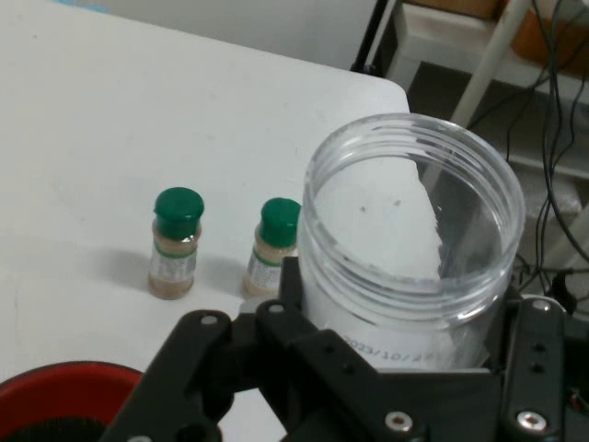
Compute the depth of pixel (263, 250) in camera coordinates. Around 445 mm
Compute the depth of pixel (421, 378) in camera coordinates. Around 119 mm
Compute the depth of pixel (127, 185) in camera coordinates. Around 554 mm
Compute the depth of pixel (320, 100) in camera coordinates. Around 739 mm
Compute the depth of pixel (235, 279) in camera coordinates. Around 504 mm
